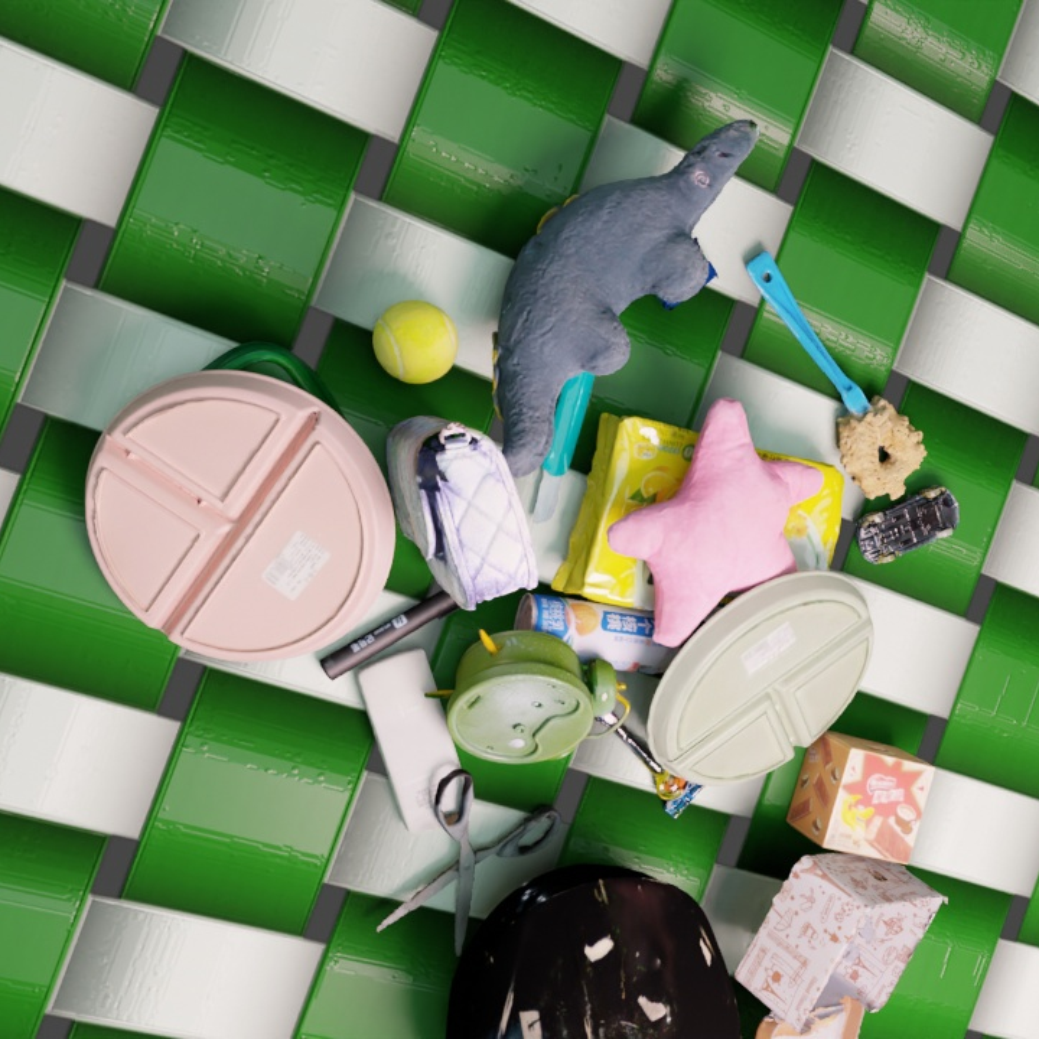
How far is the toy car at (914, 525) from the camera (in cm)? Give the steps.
Opposite edges: (858, 548), (958, 503)
Real size across the line of sight ~ 10.2 cm
Apparent size = sqrt((958 - 858)**2 + (548 - 503)**2) = 110 px
Focal length ~ 1320 px
Distance from the camera = focal length * real size / apparent size = 1320 * 10.2 / 110 = 122.4 cm
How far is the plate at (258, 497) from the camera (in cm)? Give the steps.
Opposite edges: (85, 515), (395, 517)
Real size across the line of sight ~ 22.8 cm
Apparent size = sqrt((395 - 85)**2 + (517 - 515)**2) = 310 px
Distance from the camera = focal length * real size / apparent size = 1320 * 22.8 / 310 = 97.1 cm
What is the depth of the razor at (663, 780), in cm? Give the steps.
Opposite edges: (600, 717), (688, 807)
Real size across the line of sight ~ 11.1 cm
Apparent size = sqrt((688 - 600)**2 + (807 - 717)**2) = 126 px
Distance from the camera = focal length * real size / apparent size = 1320 * 11.1 / 126 = 116.3 cm
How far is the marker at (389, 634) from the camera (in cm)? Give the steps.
Opposite edges: (324, 670), (452, 596)
Real size across the line of sight ~ 12.0 cm
Apparent size = sqrt((452 - 324)**2 + (670 - 596)**2) = 148 px
Distance from the camera = focal length * real size / apparent size = 1320 * 12.0 / 148 = 107.0 cm
